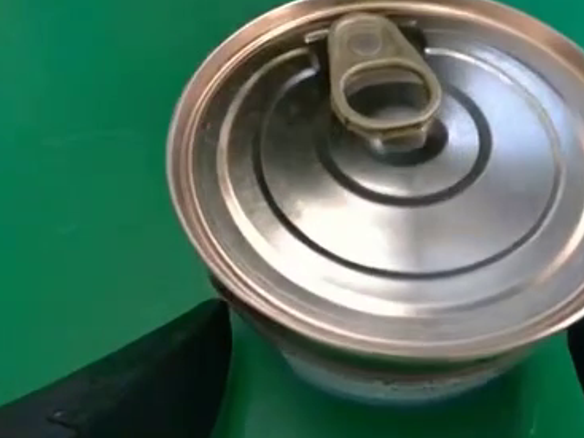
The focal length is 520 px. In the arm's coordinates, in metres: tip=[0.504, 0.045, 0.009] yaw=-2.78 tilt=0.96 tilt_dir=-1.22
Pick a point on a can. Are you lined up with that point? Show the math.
Can: at (412, 183)
Going straight down, the gripper lands at: (401, 320)
Error right in the image ~ 0.000 m
Error up in the image ~ 0.013 m
Image right, in the arm's axes = (cos(yaw), sin(yaw)) = (cos(-2.78), sin(-2.78)) = (-0.935, -0.354)
Image up, in the arm's axes = (-sin(yaw), cos(yaw)) = (0.354, -0.935)
Move = error right * image right + error up * image up = 0.000 * (-0.935, -0.354) + 0.013 * (0.354, -0.935) = (0.005, -0.012) m
Goal = tip + move = (0.504, 0.045) + (0.005, -0.012) = (0.509, 0.033) m
Distance to move = sqrt(0.005**2 + (-0.012)**2) = 0.013 m
Lined up (within 0.02 m)? 0.013 < 0.02, so yes
